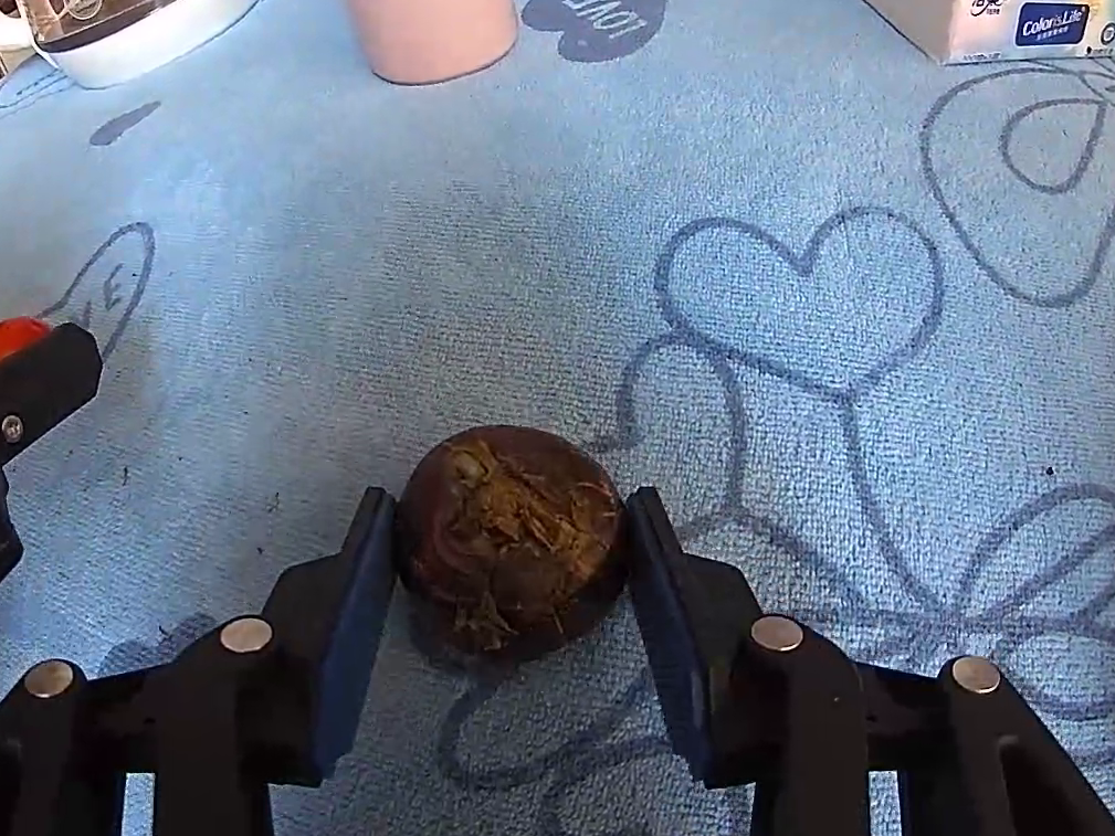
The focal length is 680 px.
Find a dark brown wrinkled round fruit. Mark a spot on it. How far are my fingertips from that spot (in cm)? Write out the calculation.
Where the fingertips would meet: pixel (511, 524), depth ≈ 12.9 cm
Dark brown wrinkled round fruit: pixel (509, 552), depth ≈ 10.2 cm
Ahead = object depth − fingertip depth = 10.2 − 12.9 = -2.7 cm
Right of the fingertips ≈ 0.0 cm
Down from the fingertips ≈ -0.3 cm
Straight-line distance = √(ahead² + right² + down²) = √((-2.7)² + 0.0² + (-0.3)²) = 2.7 cm
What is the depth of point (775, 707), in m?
0.066
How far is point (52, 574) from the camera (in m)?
0.135
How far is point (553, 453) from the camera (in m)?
0.114
